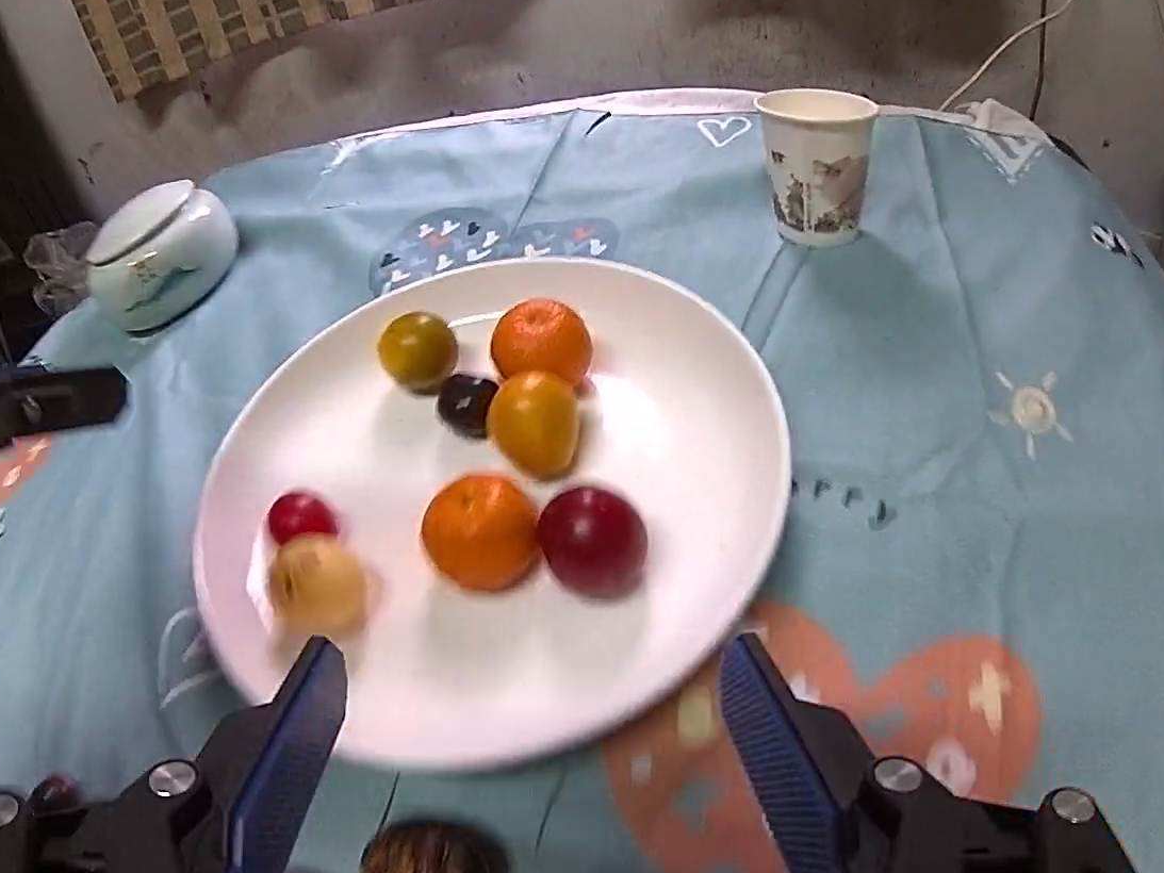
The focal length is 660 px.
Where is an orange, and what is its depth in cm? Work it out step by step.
Pixel: (477, 525)
Edges: (479, 474), (479, 591)
Apparent span = 591 - 474 = 117 px
Actual span: about 4.3 cm
Distance = focal length * actual span / apparent span = 660 * 4.3 / 117 = 24.3 cm
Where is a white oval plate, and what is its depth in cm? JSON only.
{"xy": [459, 678], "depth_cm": 22.9}
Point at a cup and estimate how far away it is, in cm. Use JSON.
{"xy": [814, 131], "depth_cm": 28.4}
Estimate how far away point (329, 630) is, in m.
0.232
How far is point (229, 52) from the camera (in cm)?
88.8
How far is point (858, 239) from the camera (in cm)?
33.6
